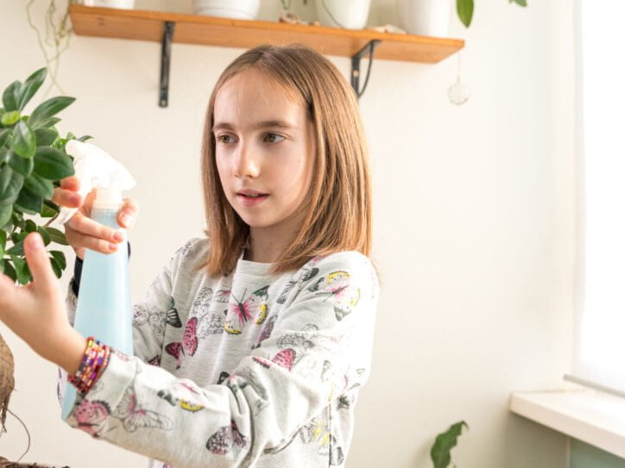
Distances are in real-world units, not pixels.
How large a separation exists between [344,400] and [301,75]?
43 centimetres

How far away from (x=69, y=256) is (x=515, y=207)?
1075mm

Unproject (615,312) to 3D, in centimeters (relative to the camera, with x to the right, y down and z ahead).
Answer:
(69, 18, 192)

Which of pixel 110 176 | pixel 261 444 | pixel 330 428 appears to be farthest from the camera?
pixel 330 428

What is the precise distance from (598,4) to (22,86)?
1551 millimetres

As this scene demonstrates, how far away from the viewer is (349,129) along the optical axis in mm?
1166

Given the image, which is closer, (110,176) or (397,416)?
(110,176)

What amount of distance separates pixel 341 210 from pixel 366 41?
86 cm

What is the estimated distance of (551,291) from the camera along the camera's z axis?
7.06ft

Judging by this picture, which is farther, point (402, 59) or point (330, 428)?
point (402, 59)

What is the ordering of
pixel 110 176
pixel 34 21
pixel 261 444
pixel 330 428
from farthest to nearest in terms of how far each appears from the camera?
pixel 34 21, pixel 330 428, pixel 110 176, pixel 261 444

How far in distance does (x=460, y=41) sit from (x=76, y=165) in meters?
1.21

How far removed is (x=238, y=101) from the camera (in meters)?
1.10

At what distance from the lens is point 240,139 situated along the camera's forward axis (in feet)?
3.55

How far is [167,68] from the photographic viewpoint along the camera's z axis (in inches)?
74.7

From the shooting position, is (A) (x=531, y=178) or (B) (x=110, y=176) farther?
(A) (x=531, y=178)

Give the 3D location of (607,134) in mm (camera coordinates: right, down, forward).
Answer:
(687, -233, 1953)

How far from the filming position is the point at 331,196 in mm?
1147

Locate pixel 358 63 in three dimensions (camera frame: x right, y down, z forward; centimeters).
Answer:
(11, -41, 201)

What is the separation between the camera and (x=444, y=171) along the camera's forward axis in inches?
82.2

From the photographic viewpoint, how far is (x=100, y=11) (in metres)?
1.74

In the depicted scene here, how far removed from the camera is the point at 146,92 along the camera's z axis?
1917 millimetres

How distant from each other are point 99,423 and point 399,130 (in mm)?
1457
